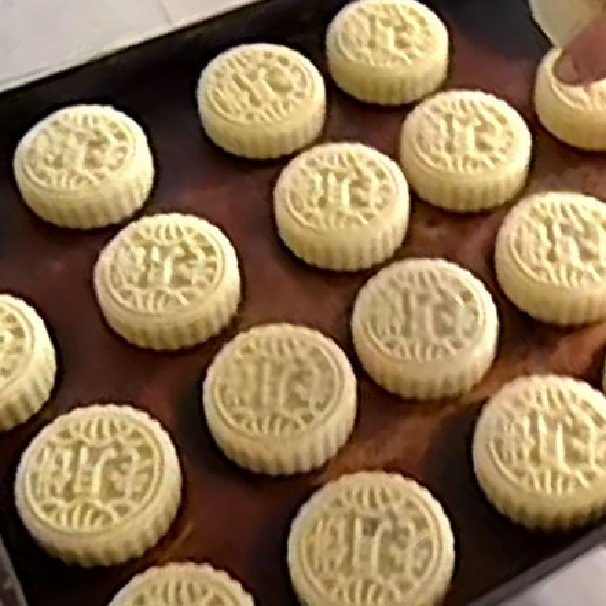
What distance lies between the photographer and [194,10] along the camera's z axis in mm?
2245

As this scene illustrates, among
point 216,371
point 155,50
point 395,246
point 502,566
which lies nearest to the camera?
point 502,566

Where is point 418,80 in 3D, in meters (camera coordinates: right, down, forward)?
(0.069, -0.132, 0.655)

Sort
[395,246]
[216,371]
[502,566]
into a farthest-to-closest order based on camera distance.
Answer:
1. [395,246]
2. [216,371]
3. [502,566]

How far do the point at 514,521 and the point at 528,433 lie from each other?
0.04 m

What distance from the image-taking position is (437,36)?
2.186 ft

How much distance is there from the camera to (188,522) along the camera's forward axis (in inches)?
19.96

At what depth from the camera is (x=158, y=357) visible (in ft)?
1.85

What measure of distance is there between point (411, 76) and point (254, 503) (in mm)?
282

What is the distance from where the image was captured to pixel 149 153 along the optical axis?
62.7 centimetres

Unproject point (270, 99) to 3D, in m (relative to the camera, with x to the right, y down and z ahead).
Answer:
(-0.018, -0.116, 0.636)

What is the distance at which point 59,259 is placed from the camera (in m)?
0.61

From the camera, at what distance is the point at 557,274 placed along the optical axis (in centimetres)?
55.0

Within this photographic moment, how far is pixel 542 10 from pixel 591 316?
0.500ft

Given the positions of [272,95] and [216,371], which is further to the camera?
[272,95]

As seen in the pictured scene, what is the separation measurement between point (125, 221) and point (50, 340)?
91 mm

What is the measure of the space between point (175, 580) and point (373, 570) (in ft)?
0.27

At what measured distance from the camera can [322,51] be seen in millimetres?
670

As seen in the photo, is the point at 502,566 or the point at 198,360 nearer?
the point at 502,566

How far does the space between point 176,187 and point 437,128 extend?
0.492 ft

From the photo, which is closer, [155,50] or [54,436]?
[54,436]

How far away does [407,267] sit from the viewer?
557 mm

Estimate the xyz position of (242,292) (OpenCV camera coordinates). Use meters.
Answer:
(-0.031, -0.005, 0.578)
